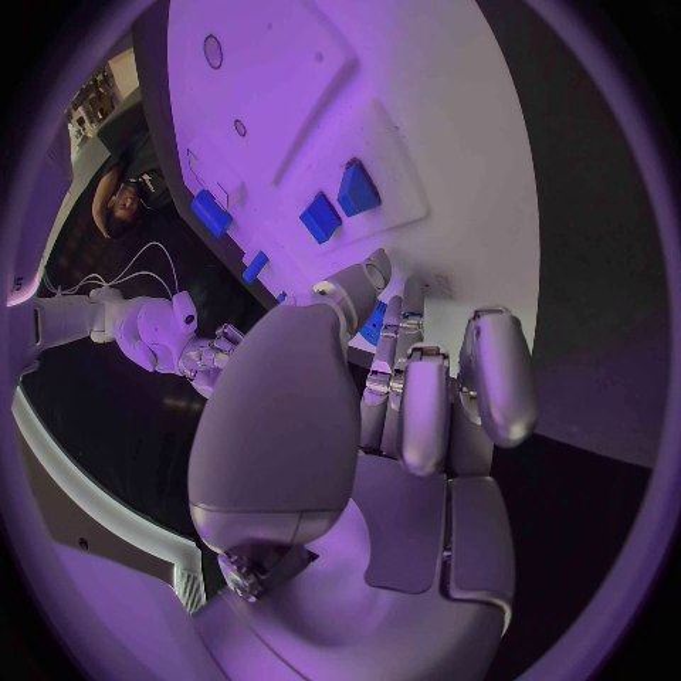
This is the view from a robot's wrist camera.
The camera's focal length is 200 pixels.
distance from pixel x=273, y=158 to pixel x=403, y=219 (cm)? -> Approximately 9.8 cm
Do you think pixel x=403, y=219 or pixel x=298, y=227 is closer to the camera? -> Pixel x=403, y=219
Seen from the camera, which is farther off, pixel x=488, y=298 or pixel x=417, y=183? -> Pixel x=488, y=298
